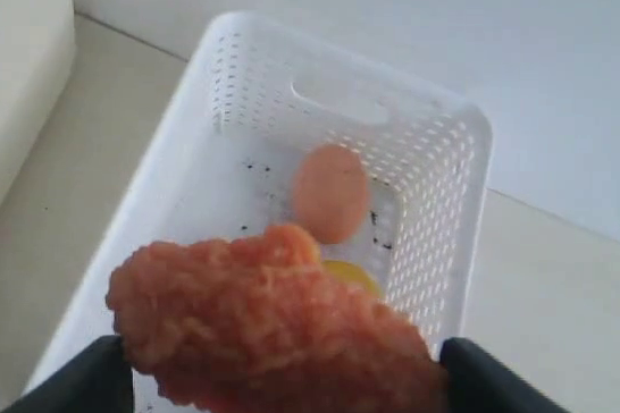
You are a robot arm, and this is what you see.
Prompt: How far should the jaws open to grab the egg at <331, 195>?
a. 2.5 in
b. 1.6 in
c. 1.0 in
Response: b

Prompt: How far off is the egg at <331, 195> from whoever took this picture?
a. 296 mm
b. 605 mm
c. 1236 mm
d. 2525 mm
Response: a

